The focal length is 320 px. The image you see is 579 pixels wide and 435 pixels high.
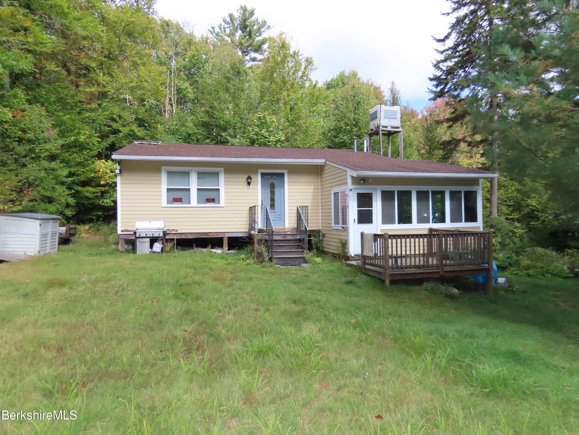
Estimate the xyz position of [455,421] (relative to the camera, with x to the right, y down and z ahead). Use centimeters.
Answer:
(131, 160, 255)

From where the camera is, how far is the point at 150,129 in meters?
19.7

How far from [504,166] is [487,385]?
432 centimetres

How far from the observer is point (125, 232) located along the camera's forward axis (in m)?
10.5

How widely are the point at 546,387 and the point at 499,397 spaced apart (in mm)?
580

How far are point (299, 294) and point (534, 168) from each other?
180 inches

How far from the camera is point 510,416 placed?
2.61m

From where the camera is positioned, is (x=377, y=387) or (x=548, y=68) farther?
(x=548, y=68)

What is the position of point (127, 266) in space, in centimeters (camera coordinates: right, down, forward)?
(-398, 120, 793)

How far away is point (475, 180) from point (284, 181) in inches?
252

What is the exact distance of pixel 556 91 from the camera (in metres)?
5.17

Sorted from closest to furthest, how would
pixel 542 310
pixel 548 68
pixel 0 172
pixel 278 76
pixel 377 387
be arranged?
pixel 377 387, pixel 548 68, pixel 542 310, pixel 0 172, pixel 278 76

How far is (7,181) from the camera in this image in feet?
33.2

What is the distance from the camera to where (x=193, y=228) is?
433 inches

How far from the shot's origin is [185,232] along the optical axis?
10.9 meters

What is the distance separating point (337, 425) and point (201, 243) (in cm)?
1042

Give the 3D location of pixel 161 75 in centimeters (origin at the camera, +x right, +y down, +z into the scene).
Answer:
(-805, -890, 2031)

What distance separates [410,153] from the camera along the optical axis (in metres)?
24.6

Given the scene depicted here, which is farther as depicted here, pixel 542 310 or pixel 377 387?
pixel 542 310

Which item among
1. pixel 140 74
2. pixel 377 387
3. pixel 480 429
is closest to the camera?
pixel 480 429

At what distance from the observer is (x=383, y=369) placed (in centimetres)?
339

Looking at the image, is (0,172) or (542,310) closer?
(542,310)

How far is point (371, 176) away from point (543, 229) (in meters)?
9.74
